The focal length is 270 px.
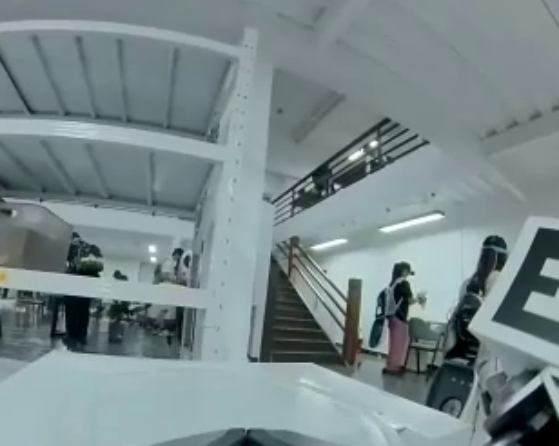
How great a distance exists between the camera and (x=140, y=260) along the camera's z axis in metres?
4.163

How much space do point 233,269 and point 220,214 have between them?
1.524 ft

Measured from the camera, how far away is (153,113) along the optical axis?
4.066 feet

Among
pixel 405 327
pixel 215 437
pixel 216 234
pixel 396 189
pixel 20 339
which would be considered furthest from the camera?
pixel 396 189

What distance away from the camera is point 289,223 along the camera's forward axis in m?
5.188

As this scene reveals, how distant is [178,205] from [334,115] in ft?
12.574

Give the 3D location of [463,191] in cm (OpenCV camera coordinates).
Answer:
(256.0, -55.0, 364.3)

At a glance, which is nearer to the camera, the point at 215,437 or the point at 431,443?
the point at 215,437

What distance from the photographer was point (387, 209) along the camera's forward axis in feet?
14.987

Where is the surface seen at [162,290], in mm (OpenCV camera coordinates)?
(-291, 161, 625)

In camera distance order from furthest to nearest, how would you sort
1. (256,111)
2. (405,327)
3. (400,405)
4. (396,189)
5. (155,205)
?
(396,189) → (405,327) → (256,111) → (155,205) → (400,405)

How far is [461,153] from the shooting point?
8.266 ft

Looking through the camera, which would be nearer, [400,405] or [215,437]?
[215,437]

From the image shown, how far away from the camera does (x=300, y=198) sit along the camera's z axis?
18.726 feet

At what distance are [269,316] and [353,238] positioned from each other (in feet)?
9.285

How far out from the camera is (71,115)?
116.2 centimetres

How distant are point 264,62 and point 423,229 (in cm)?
371.4

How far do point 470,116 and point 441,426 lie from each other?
297.0cm

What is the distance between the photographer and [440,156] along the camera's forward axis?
10.215 ft

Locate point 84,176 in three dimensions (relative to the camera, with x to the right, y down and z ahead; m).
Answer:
(-0.745, -0.220, 0.939)

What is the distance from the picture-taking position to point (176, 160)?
0.860 meters

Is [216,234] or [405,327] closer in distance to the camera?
[216,234]

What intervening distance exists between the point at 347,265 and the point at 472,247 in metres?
2.337
